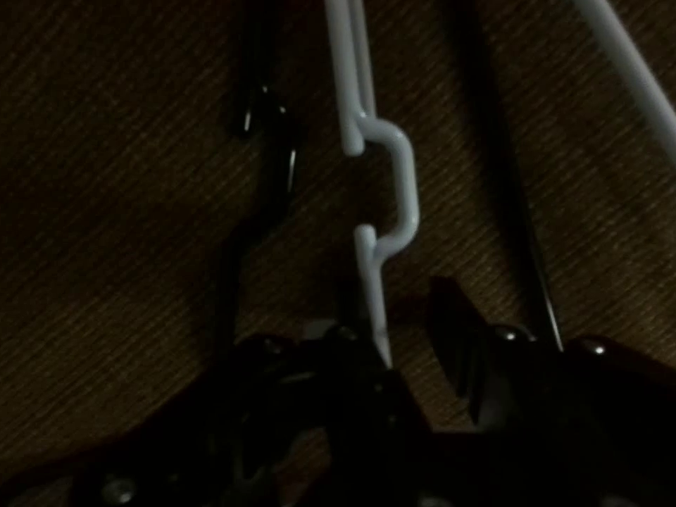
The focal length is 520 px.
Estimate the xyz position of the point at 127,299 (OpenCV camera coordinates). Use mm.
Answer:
(-74, 16, 177)

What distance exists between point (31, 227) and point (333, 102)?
112 millimetres

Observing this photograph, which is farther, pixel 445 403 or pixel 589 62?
pixel 445 403

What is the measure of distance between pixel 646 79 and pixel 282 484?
180 mm

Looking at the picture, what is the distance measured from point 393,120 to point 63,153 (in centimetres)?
11.0

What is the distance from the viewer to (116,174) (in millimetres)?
169

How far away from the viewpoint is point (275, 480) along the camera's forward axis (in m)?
0.186

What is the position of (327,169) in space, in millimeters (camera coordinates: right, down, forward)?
(-4, -28, 170)

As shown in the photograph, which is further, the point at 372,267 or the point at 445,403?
the point at 445,403

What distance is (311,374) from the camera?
0.393 feet

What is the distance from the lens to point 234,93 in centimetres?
16.5

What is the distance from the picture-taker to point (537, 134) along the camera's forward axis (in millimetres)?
168

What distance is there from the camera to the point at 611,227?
6.86 inches

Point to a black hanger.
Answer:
(288,170)

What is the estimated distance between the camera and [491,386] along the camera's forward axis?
12.5cm

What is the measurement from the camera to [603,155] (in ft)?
0.558

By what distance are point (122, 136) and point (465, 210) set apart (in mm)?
116
